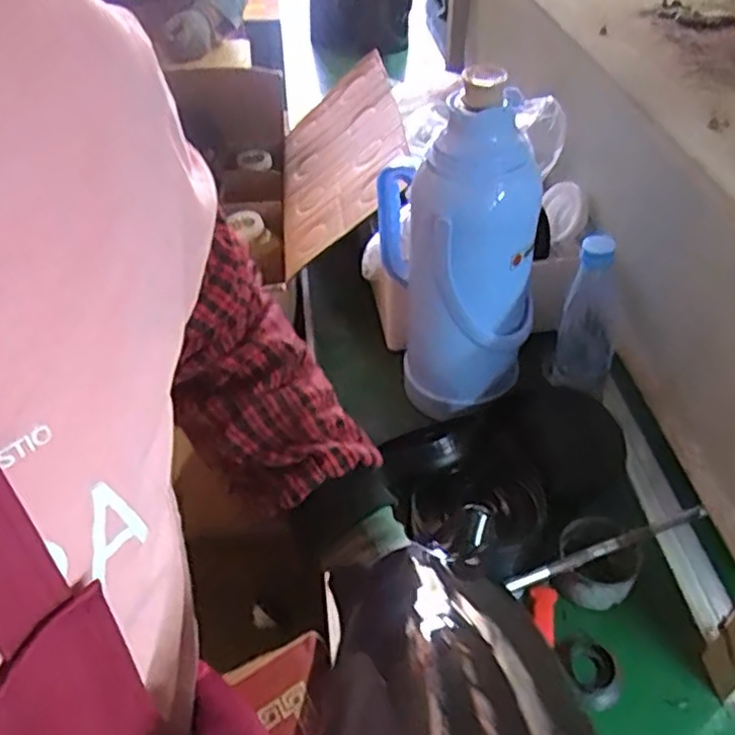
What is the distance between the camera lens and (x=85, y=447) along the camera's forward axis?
0.787 feet

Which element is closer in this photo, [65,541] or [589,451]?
[65,541]

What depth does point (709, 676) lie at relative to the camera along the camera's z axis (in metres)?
0.62

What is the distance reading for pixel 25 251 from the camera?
21.7 centimetres

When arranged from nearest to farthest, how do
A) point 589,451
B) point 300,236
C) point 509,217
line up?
point 509,217 < point 589,451 < point 300,236

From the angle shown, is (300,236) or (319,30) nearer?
(300,236)

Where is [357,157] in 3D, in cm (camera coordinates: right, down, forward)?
(-1.4, -29.6, 97.9)

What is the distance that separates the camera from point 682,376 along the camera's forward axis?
69.3 cm

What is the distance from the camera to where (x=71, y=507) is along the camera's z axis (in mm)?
235

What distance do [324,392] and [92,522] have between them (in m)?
0.24

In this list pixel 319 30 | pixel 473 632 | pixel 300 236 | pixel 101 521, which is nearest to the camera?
pixel 101 521

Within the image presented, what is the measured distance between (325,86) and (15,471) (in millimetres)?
1594

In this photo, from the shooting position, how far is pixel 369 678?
346mm

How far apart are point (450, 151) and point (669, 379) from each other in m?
0.33

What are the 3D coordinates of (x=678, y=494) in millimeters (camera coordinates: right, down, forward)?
(330, 135, 735)

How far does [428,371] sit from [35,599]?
616 millimetres

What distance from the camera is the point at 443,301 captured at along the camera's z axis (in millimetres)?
701

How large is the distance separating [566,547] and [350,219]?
1.560 feet

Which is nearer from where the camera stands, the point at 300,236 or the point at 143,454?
the point at 143,454

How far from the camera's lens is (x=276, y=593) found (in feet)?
4.53

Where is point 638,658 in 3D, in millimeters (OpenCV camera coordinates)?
(244, 262, 626)

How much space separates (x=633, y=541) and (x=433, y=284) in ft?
1.01

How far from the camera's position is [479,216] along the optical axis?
65.1 centimetres
